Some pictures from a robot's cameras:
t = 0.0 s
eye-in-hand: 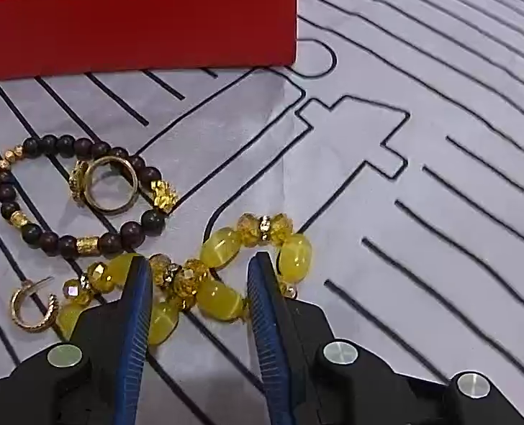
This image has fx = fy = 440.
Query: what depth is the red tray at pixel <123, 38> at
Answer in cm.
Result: The camera is 16.5 cm from the red tray at pixel <123, 38>.
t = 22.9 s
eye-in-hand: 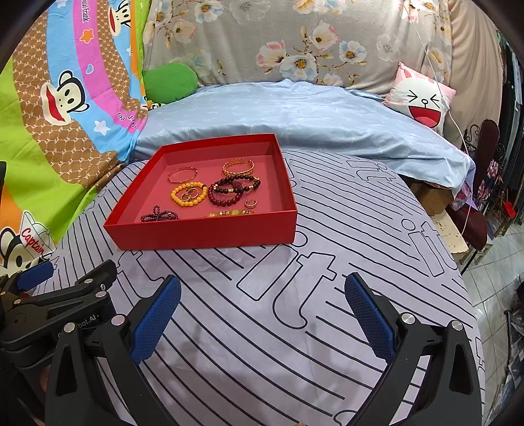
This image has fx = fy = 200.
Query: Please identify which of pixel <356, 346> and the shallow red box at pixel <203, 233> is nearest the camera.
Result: I'd say pixel <356, 346>.
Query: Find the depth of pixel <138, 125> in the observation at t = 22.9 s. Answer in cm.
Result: That's 53.8 cm.
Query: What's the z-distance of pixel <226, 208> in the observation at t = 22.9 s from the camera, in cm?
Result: 28.9 cm from the camera.
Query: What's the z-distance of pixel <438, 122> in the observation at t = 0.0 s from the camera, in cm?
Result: That's 16.5 cm.
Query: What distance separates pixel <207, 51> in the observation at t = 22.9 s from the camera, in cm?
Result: 84.9 cm, roughly.
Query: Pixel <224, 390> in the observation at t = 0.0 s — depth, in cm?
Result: The camera is 12.4 cm from pixel <224, 390> in the observation at t = 0.0 s.
